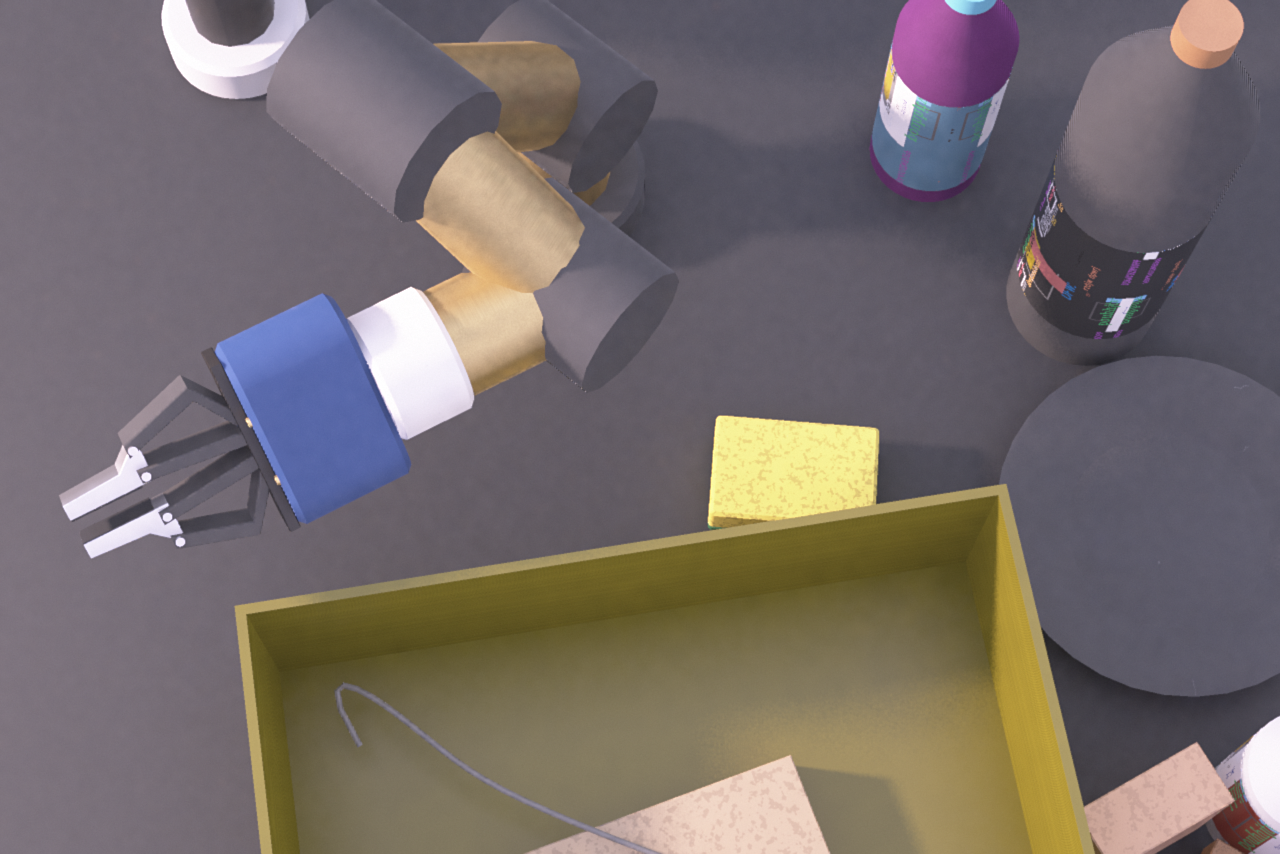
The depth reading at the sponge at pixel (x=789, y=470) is 1.24 metres.
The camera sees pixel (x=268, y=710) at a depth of 1.15 metres.
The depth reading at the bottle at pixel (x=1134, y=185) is 1.09 metres.
